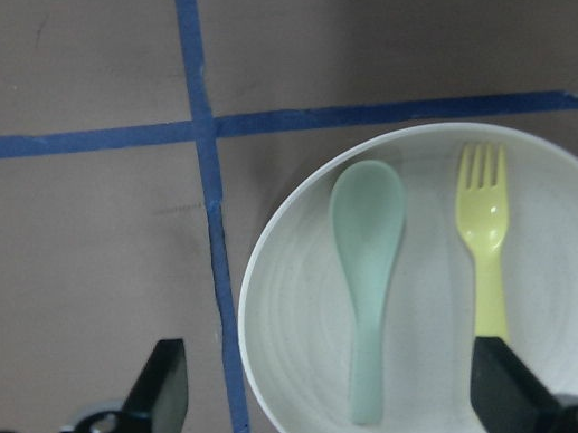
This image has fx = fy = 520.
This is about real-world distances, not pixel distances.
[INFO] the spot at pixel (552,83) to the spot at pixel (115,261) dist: 0.23 m
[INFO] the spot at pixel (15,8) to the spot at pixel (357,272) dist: 0.20 m
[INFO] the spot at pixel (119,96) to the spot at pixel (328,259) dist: 0.13 m
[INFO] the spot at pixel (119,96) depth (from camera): 0.25 m
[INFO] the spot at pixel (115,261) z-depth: 0.27 m
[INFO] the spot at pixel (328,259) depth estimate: 0.27 m
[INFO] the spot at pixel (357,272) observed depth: 0.26 m
